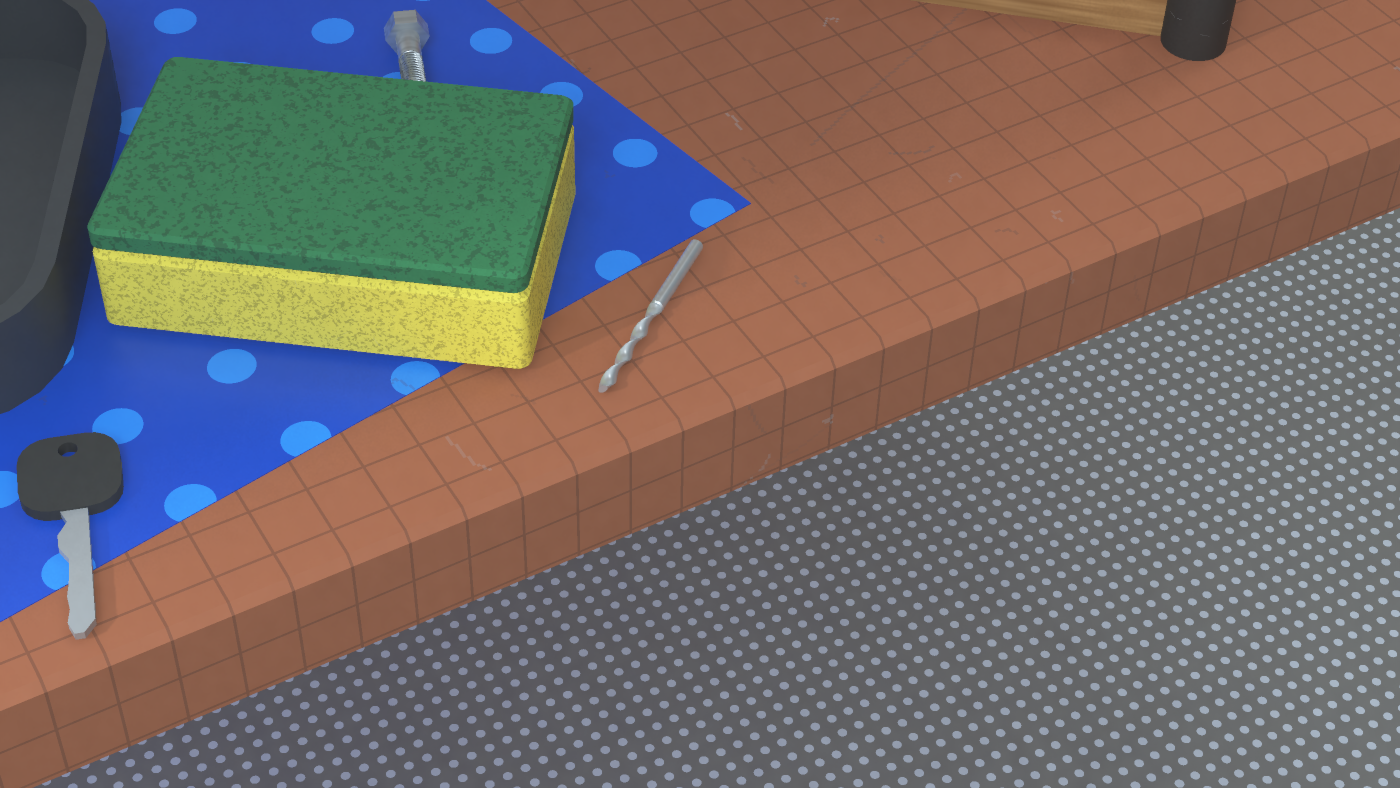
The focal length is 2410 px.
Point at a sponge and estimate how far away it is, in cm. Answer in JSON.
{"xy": [338, 212], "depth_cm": 50.6}
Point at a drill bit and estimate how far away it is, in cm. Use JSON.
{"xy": [652, 312], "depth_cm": 52.6}
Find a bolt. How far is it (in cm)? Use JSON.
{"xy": [408, 42], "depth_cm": 58.3}
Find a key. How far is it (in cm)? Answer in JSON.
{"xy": [72, 502], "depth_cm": 48.3}
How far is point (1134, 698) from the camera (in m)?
1.322
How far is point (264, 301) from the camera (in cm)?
50.9
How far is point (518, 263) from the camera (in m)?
0.496
